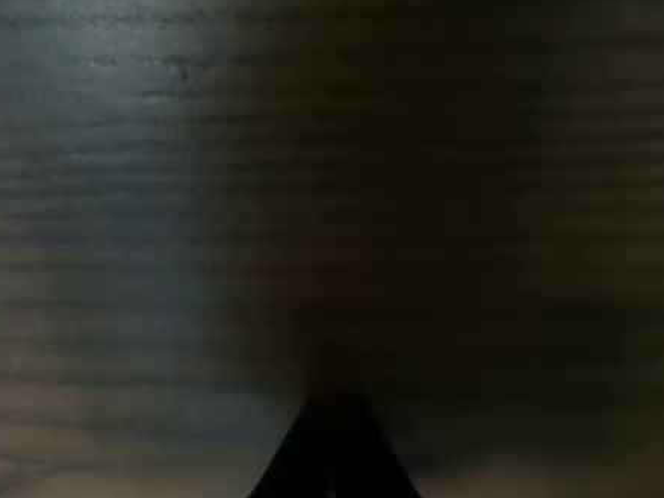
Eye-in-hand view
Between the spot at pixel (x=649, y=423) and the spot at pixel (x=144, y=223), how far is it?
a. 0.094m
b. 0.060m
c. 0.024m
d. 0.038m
a.
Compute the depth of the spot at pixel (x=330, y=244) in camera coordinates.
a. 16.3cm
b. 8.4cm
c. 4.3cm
b.
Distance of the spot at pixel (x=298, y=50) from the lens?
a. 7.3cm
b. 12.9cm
a.
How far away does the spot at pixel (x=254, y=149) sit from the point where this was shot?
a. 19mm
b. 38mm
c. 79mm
c.
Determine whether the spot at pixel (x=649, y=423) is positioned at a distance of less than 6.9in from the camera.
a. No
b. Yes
b.
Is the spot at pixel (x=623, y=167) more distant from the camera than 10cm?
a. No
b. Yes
a.
